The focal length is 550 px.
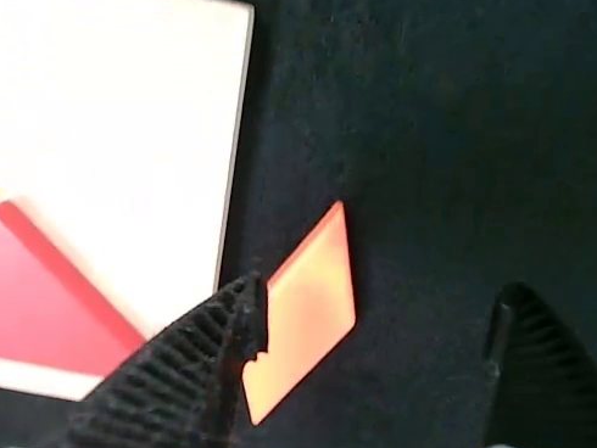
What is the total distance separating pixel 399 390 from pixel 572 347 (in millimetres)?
80

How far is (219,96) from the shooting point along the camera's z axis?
0.138 meters

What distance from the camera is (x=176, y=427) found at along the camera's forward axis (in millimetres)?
87

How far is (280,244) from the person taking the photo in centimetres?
15.5

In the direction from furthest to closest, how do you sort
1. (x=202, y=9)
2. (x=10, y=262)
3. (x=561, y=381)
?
(x=10, y=262) > (x=202, y=9) > (x=561, y=381)

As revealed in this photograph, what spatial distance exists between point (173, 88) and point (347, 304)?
0.073 meters

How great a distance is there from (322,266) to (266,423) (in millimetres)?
64

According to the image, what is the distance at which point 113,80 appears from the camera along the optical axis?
0.452ft

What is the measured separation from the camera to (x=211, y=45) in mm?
132

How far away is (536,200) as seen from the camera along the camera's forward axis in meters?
0.148

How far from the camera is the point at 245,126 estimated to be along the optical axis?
0.142 metres

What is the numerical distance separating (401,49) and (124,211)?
0.276ft

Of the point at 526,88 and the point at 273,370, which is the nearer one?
the point at 526,88

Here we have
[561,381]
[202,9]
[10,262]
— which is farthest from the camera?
[10,262]

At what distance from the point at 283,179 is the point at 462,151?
4.7 cm

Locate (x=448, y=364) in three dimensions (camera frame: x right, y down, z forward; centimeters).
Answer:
(4.6, 4.3, 16.9)

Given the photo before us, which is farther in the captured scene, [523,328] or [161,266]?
[161,266]

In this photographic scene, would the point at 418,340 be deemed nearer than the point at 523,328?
No

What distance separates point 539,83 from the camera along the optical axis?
0.136m

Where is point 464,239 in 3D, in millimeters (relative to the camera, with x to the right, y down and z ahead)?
(46, 4, 152)

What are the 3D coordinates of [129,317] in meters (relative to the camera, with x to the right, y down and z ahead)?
(-0.050, 0.027, 0.164)

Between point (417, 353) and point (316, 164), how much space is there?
6.7 centimetres

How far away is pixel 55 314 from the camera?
0.162 m
